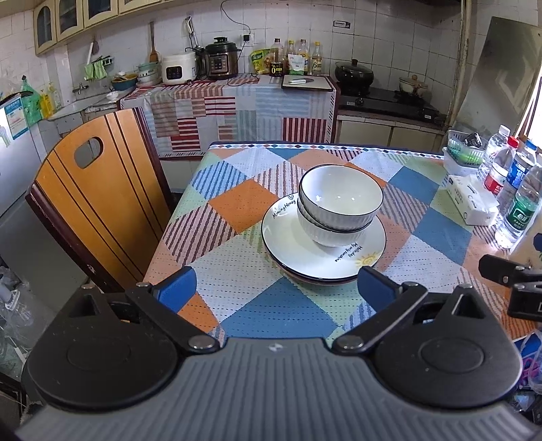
Taking depth into account, the wooden chair at pixel (x=98, y=207) and the surface at (x=242, y=42) are 1485 mm apart.
From the viewpoint of this photo, the wooden chair at pixel (x=98, y=207) is 480 mm away.
The distance between the lens and the surface at (x=242, y=42) is 1433 mm.
